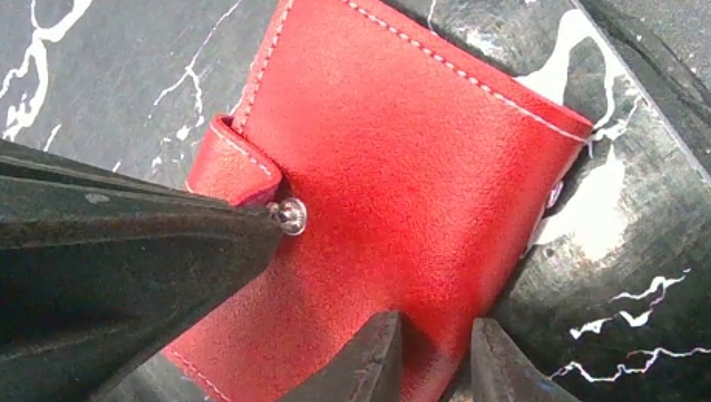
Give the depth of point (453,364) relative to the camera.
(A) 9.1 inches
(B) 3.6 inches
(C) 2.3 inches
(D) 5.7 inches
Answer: D
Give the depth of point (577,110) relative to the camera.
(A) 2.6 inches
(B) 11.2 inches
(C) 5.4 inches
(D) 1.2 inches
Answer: C
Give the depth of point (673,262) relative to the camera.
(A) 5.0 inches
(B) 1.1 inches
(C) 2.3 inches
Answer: A
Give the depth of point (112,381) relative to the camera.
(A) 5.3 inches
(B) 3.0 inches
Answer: A
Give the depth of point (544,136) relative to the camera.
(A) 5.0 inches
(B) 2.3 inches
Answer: A
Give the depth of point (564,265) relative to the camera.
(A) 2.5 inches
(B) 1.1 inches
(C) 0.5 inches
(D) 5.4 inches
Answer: D
